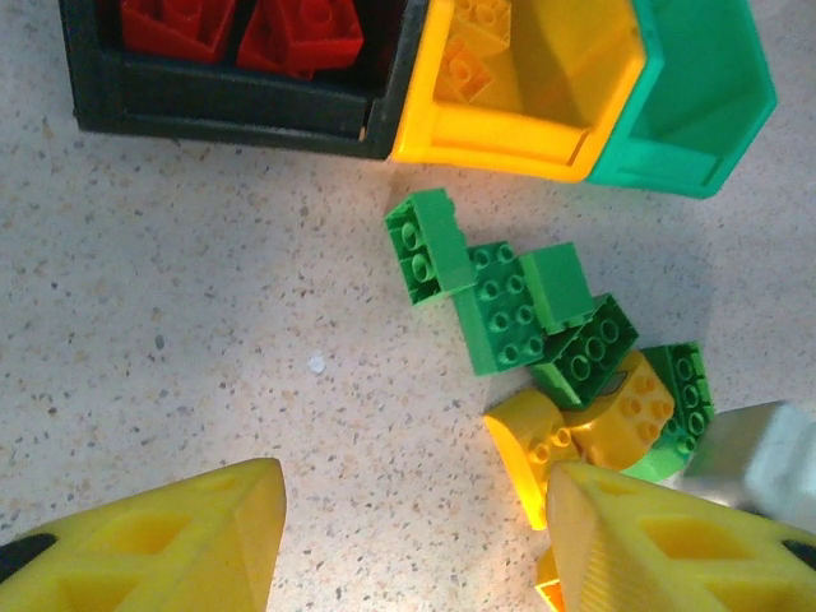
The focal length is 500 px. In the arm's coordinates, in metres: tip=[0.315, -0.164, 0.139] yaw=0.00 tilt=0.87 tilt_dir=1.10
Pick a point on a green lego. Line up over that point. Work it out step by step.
Green lego: at (429, 241)
Going straight down, the gripper lands at: (269, 464)
Offset right in the image ≈ 0.055 m
Offset up in the image ≈ 0.095 m
Image right, in the arm's axes = (cos(yaw), sin(yaw)) = (cos(0.00), sin(0.00)) = (1.000, 0.000)
Image up, in the arm's axes = (-sin(yaw), cos(yaw)) = (0.000, 1.000)
Move = offset right × image right + offset up × image up = 0.055 × (1.000, 0.000) + 0.095 × (0.000, 1.000) = (0.055, 0.095) m
Target = tip + move = (0.315, -0.164) + (0.055, 0.095) = (0.370, -0.069) m
Distance to move = √(0.055² + 0.095²) = 0.110 m
Lined up before the move (within 0.02 m)? 0.110 ≥ 0.02, so no
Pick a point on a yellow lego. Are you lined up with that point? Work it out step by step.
Yellow lego: at (525, 426)
Going straight down, the gripper lands at: (269, 464)
Offset right in the image ≈ 0.117 m
Offset up in the image ≈ 0.016 m
Image right, in the arm's axes = (cos(yaw), sin(yaw)) = (cos(0.00), sin(0.00)) = (1.000, 0.000)
Image up, in the arm's axes = (-sin(yaw), cos(yaw)) = (0.000, 1.000)
Move = offset right × image right + offset up × image up = 0.117 × (1.000, 0.000) + 0.016 × (0.000, 1.000) = (0.117, 0.016) m
Target = tip + move = (0.315, -0.164) + (0.117, 0.016) = (0.432, -0.148) m
Distance to move = √(0.117² + 0.016²) = 0.118 m
Lined up (within 0.02 m)? 0.118 ≥ 0.02, so no
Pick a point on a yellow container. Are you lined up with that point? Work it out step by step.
Yellow container: at (556, 94)
Going straight down, the gripper lands at: (269, 464)
Offset right in the image ≈ 0.137 m
Offset up in the image ≈ 0.200 m
Image right, in the arm's axes = (cos(yaw), sin(yaw)) = (cos(0.00), sin(0.00)) = (1.000, 0.000)
Image up, in the arm's axes = (-sin(yaw), cos(yaw)) = (0.000, 1.000)
Move = offset right × image right + offset up × image up = 0.137 × (1.000, 0.000) + 0.200 × (0.000, 1.000) = (0.137, 0.200) m
Target = tip + move = (0.315, -0.164) + (0.137, 0.200) = (0.452, 0.036) m
Distance to move = √(0.137² + 0.200²) = 0.242 m
Lined up (within 0.02 m)? 0.242 ≥ 0.02, so no
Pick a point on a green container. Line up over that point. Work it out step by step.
Green container: at (704, 96)
Going straight down, the gripper lands at: (269, 464)
Offset right in the image ≈ 0.255 m
Offset up in the image ≈ 0.231 m
Image right, in the arm's axes = (cos(yaw), sin(yaw)) = (cos(0.00), sin(0.00)) = (1.000, 0.000)
Image up, in the arm's axes = (-sin(yaw), cos(yaw)) = (0.000, 1.000)
Move = offset right × image right + offset up × image up = 0.255 × (1.000, 0.000) + 0.231 × (0.000, 1.000) = (0.255, 0.231) m
Target = tip + move = (0.315, -0.164) + (0.255, 0.231) = (0.570, 0.067) m
Distance to move = √(0.255² + 0.231²) = 0.344 m
Lined up before the move (within 0.02 m)? 0.344 ≥ 0.02, so no
